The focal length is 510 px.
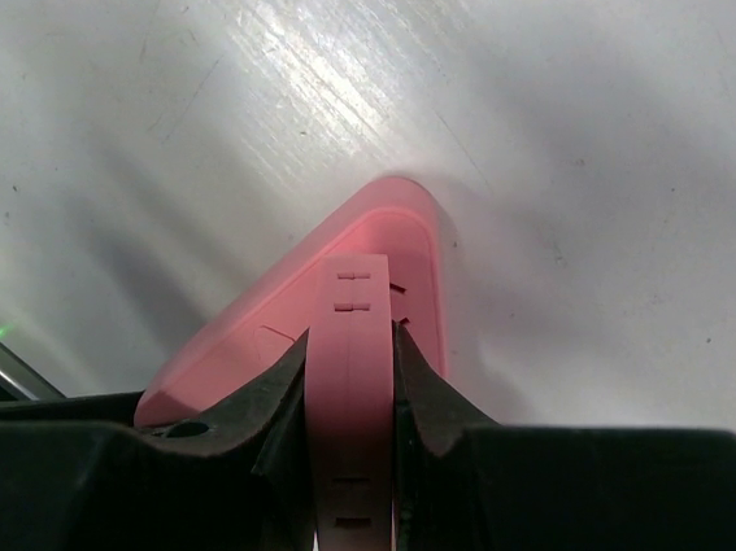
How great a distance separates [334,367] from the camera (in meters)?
0.10

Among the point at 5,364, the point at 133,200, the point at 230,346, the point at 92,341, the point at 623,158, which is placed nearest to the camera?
the point at 623,158

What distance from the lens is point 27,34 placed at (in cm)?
18.1

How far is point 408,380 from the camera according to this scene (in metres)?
0.10

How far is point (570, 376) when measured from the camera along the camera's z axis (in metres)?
0.19

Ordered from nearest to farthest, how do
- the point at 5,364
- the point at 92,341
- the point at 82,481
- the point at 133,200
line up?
1. the point at 82,481
2. the point at 133,200
3. the point at 92,341
4. the point at 5,364

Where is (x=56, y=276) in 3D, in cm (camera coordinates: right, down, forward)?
(-14.1, 0.1, 23.2)

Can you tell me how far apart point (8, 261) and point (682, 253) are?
27.7cm

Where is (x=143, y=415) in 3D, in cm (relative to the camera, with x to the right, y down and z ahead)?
(-8.2, 5.1, 18.6)

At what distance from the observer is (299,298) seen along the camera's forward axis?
162mm

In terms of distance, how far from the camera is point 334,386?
9.3 cm

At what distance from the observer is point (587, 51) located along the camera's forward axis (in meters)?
0.14

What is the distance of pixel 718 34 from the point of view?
0.436ft

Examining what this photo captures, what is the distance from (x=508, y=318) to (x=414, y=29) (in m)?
0.10

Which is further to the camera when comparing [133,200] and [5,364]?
[5,364]

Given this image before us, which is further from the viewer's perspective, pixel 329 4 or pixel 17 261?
pixel 17 261

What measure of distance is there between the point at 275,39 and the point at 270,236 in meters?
0.07

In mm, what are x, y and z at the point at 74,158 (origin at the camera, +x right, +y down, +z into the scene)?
(-115, -46, 200)

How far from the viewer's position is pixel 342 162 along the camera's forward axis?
175 millimetres

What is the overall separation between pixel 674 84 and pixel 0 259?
0.28 metres

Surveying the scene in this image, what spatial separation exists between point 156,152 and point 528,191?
13.5 centimetres

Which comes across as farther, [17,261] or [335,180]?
[17,261]

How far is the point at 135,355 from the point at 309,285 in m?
0.13
